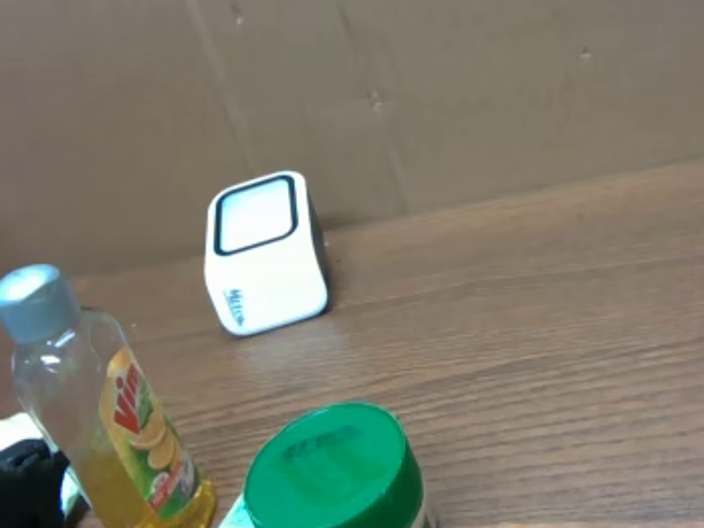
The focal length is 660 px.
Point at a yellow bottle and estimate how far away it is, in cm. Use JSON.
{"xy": [107, 422], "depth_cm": 30.5}
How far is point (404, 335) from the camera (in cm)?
46.5
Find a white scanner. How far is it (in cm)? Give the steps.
Location: (263, 254)
Opposite edges: (203, 269), (318, 239)
Apparent size = √((318 - 203)² + (269 - 239)²) = 119 px
True size ≈ 9.4 cm
Distance = focal length · true size / apparent size = 660 · 9.4 / 119 = 52.1 cm
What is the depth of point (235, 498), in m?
0.367
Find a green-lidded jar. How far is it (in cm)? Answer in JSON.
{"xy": [343, 494], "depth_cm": 23.5}
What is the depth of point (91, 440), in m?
0.305
